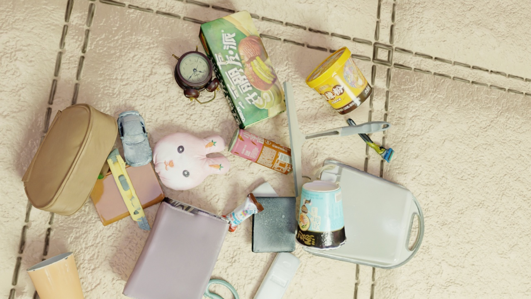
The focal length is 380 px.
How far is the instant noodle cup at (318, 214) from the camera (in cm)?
79.3
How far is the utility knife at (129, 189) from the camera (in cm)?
75.3
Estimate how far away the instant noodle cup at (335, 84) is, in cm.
86.9
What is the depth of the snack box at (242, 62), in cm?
83.9
